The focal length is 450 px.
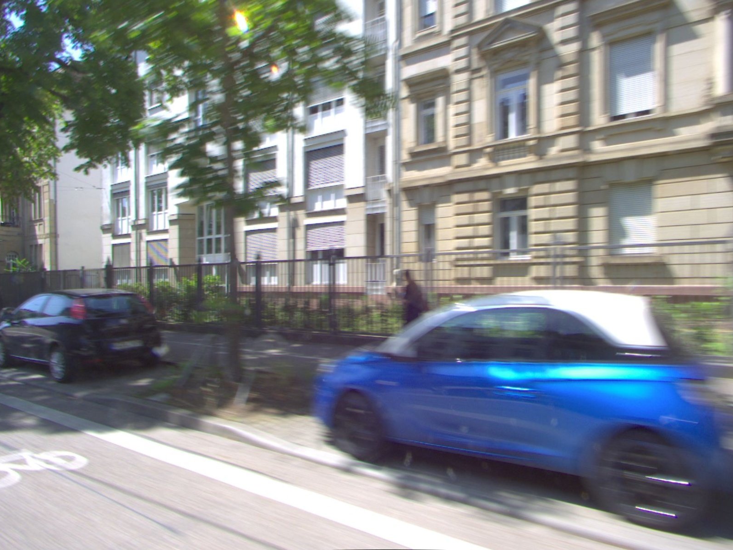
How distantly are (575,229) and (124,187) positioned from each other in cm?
2552

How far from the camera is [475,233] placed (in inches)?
572

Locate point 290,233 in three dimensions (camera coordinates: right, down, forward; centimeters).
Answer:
(-321, -170, 1942)

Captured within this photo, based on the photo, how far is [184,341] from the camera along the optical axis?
11416 millimetres

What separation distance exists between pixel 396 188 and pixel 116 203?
66.3 ft

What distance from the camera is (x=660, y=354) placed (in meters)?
2.94

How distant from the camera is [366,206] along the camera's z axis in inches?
680

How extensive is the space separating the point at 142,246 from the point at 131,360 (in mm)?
19041

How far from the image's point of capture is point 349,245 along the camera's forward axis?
1776 centimetres

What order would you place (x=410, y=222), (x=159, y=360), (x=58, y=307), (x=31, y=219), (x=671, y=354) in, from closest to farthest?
(x=671, y=354) → (x=58, y=307) → (x=159, y=360) → (x=410, y=222) → (x=31, y=219)

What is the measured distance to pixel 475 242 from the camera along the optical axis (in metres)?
14.5

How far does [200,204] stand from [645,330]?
5.32 m

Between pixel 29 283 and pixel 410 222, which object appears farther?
pixel 29 283

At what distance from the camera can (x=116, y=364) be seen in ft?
29.2

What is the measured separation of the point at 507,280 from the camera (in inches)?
550

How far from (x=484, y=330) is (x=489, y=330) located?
47mm

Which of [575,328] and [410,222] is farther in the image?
[410,222]

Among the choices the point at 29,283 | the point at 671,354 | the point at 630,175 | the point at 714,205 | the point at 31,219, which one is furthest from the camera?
the point at 31,219

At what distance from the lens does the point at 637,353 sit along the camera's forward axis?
119 inches

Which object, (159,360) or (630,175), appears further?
(630,175)

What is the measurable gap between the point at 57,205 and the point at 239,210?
112ft

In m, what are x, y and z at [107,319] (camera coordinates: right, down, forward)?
(-4.36, 0.72, 7.79)

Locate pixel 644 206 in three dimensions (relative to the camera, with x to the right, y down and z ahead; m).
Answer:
(7.68, -1.82, 12.12)
